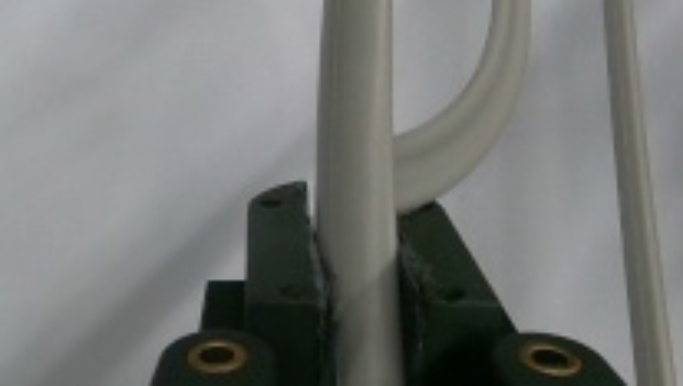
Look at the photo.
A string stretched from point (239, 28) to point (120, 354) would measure 0.115 metres.
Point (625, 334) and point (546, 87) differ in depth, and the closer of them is point (625, 334).
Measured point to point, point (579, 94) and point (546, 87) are 0.012 metres apart.
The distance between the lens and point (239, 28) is 0.234 metres.
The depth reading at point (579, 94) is 0.252 metres.
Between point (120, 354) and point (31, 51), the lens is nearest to point (120, 354).
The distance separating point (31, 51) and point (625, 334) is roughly 0.191 metres.
